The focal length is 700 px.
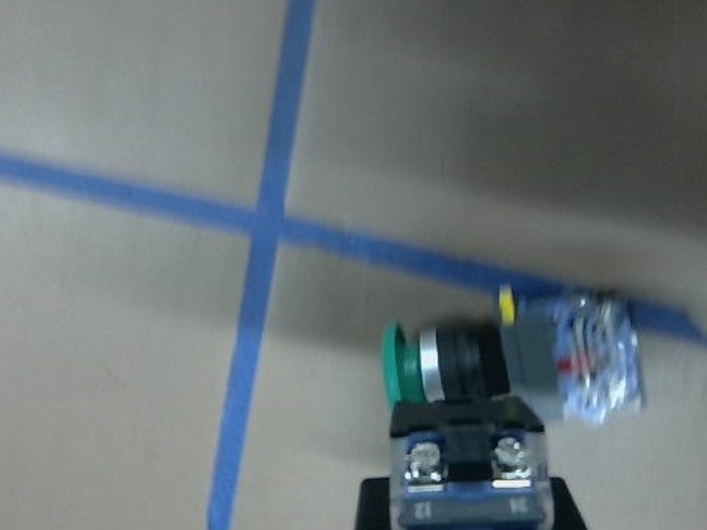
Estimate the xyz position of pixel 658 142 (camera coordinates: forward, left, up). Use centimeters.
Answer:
(22.5, -10.1, 4.1)

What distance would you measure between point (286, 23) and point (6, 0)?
0.368ft

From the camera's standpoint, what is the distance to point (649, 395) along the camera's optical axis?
23.8 cm

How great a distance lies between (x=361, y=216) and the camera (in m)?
0.254

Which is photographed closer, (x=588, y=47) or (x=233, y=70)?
(x=588, y=47)

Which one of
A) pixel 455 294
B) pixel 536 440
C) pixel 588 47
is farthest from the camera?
pixel 455 294

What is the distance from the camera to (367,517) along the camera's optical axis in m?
0.139

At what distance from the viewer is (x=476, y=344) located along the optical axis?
0.804 ft

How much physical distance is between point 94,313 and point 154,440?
0.056 metres

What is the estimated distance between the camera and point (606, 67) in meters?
0.224

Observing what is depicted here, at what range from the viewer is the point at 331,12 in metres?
0.247

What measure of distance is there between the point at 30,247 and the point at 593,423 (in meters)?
0.227

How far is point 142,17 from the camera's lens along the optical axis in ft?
0.868

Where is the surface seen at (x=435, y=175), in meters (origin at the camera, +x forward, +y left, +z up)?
(0.245, -0.029, 0.032)

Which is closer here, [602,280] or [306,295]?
[602,280]

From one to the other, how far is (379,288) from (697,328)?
112 millimetres

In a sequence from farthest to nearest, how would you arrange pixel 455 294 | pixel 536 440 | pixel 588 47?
pixel 455 294 > pixel 588 47 > pixel 536 440

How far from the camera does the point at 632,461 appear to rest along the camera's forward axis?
24.3 cm

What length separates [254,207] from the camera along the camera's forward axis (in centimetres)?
26.3

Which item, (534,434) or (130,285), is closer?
(534,434)

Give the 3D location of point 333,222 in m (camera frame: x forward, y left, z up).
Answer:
(0.256, 0.007, 0.016)

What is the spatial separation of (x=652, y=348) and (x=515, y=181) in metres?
0.075

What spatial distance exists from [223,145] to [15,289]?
0.107 metres
